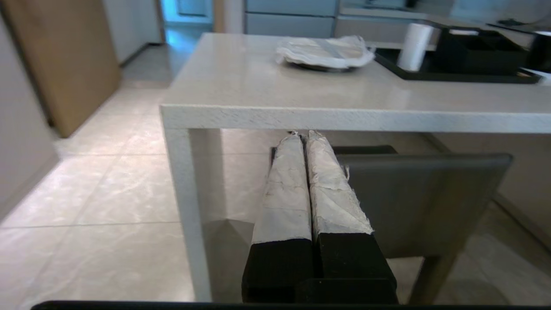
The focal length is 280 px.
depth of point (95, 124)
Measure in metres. 2.15 m.
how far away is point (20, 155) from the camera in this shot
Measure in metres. 1.43 m.
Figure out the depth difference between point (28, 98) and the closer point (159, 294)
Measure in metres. 0.42 m.
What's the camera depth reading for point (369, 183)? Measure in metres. 0.48 m.
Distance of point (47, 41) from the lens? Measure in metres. 1.74 m.
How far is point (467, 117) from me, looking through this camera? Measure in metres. 0.50 m.
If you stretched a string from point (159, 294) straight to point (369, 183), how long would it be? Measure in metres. 0.97 m.
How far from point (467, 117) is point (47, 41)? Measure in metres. 2.22 m.
